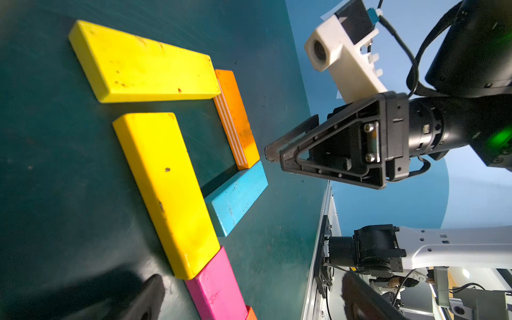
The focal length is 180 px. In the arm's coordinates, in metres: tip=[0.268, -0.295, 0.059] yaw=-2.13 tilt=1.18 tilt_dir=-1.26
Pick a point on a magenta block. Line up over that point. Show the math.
Magenta block: at (214, 290)
Where the gripper would land: (207, 266)
Error right in the image ≈ 0.009 m
Error up in the image ≈ -0.014 m
Image right, in the arm's axes = (cos(yaw), sin(yaw)) = (cos(-2.13), sin(-2.13)) = (-0.531, -0.848)
Image up, in the arm's axes = (-sin(yaw), cos(yaw)) = (0.848, -0.531)
Move = error right · image right + error up · image up = 0.009 · (-0.531, -0.848) + (-0.014) · (0.848, -0.531) = (-0.017, 0.000) m
Goal = tip + move = (0.268, -0.295) + (-0.017, 0.000) = (0.251, -0.295) m
Length of the move = √((-0.017)² + 0.000²) = 0.017 m
Already lined up (within 0.02 m)? 0.017 < 0.02, so yes
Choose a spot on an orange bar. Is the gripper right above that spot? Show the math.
Orange bar: at (230, 108)
Where the gripper would land: (207, 266)
Error right in the image ≈ 0.012 m
Error up in the image ≈ 0.115 m
Image right, in the arm's axes = (cos(yaw), sin(yaw)) = (cos(-2.13), sin(-2.13)) = (-0.531, -0.848)
Image up, in the arm's axes = (-sin(yaw), cos(yaw)) = (0.848, -0.531)
Move = error right · image right + error up · image up = 0.012 · (-0.531, -0.848) + 0.115 · (0.848, -0.531) = (0.091, -0.071) m
Goal = tip + move = (0.268, -0.295) + (0.091, -0.071) = (0.359, -0.366) m
Length of the move = √(0.091² + (-0.071)²) = 0.115 m
Lined up (within 0.02 m)? 0.115 ≥ 0.02, so no
